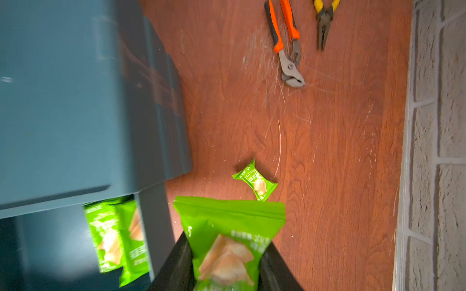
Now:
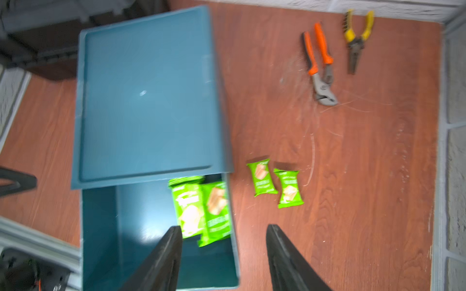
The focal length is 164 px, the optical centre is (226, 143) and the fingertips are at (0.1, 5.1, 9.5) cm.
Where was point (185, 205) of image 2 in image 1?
[104, 230]
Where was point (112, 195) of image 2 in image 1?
[11, 226]
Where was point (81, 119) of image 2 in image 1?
out of view
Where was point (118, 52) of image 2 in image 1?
out of view
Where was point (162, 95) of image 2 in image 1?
[43, 81]
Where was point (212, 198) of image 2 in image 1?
[135, 221]
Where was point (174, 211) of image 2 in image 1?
[90, 238]
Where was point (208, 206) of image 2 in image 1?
[130, 231]
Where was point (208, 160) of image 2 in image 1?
[106, 178]
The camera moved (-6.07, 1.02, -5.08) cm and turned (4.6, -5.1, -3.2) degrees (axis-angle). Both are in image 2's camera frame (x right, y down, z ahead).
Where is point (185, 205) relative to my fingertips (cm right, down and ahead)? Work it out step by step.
In image 1: (104, 230)
Lens distortion: small
With the camera's turn undone = (104, 230) rotated by (-4.6, 5.1, 3.2) degrees = (116, 235)
Shift in x = 116 - 185 = -69 px
Pixels from centre = 116 - 226 = -110 px
Depth = (focal length * move right - pixels from centre * move ahead) / shift = (164 * (-6.07) - (-110) * (-5.08)) / (-69) = (-995.48 - 558.8) / (-69) = -1554.28 / (-69) = 22.5 cm
Right of the camera ~ -5.6 cm
Down from the camera ~ 8.0 cm
From the fingertips = (right, down, depth) - fingertips = (-5.6, 8.0, 22.5) - (0.1, 5.1, 9.5) = (-5.7, 2.9, 13.0) cm
Between the fingers? no
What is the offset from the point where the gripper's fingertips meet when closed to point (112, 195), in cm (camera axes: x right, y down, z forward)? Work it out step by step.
In image 1: (11, 226)
Lens distortion: small
With the camera's turn undone = (11, 226) rotated by (-4.6, 5.1, 3.2) degrees = (35, 222)
Shift in x = 35 - 112 = -77 px
Pixels from centre = 35 - 226 = -191 px
Depth = (focal length * move right - pixels from centre * move ahead) / shift = (164 * (-6.07) - (-191) * (-5.08)) / (-77) = (-995.48 - 970.28) / (-77) = -1965.76 / (-77) = 25.5 cm
Right of the camera ~ -17.7 cm
Down from the camera ~ 7.5 cm
From the fingertips = (right, down, depth) - fingertips = (-17.7, 7.5, 25.5) - (0.1, 5.1, 9.5) = (-17.8, 2.4, 16.0) cm
Between the fingers? no
